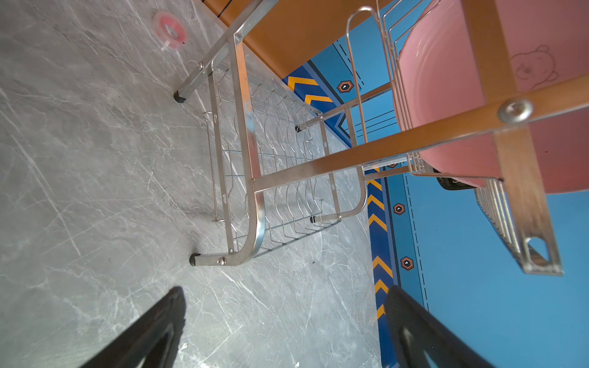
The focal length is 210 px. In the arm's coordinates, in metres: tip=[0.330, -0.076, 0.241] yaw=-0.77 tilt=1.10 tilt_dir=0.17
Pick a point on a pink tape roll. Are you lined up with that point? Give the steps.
Pink tape roll: pixel (168, 27)
Spot straight below the gripper: (130, 276)
Error right in the picture ≈ -0.022 m, ignoring height (the point only appears right of the landing spot because of the viewpoint)
Error up in the picture ≈ 0.331 m
Picture right, in the arm's axes = (cos(yaw), sin(yaw)) = (cos(-0.77), sin(-0.77)) = (0.718, -0.696)
Picture up, in the arm's axes = (-sin(yaw), cos(yaw)) = (0.696, 0.718)
Move = error right × picture right + error up × picture up = -0.022 × (0.718, -0.696) + 0.331 × (0.696, 0.718) = (0.215, 0.253) m
New position = tip + move = (0.330, -0.076) + (0.215, 0.253) = (0.545, 0.177) m
Length of the move = √(0.215² + 0.253²) = 0.332 m
Lined up (within 0.02 m)? 0.332 ≥ 0.02, so no
